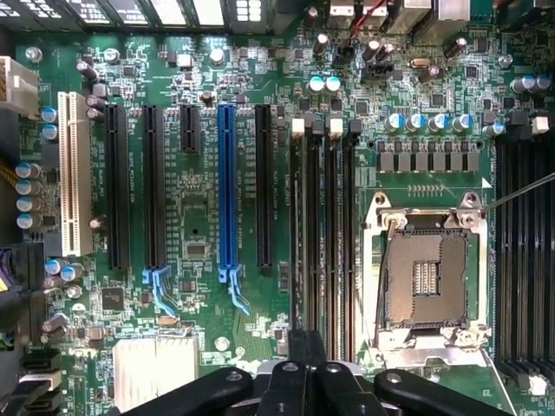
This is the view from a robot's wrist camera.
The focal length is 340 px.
What's the camera's distance to point (475, 388) (inches)? No need to be exact.
about 8 inches
Estimate the real-world distance between point (456, 42) and point (59, 272). I need it in inches. No need to be exact.
about 10 inches
Checking: how far is point (59, 272) from my camera right now (inches)? No need to be exact.
about 7 inches
Find the real distance, not the image one, between point (475, 388) and point (263, 315). I need it in inches. No need to be exact.
about 5 inches
How far does the camera sit from point (456, 42) (inches)? No need to be exact.
about 7 inches
More than 10 inches between the camera and point (263, 315)? Reply YES or NO.
NO
Point (527, 294) — depth (inches)? No need to be exact.
about 8 inches
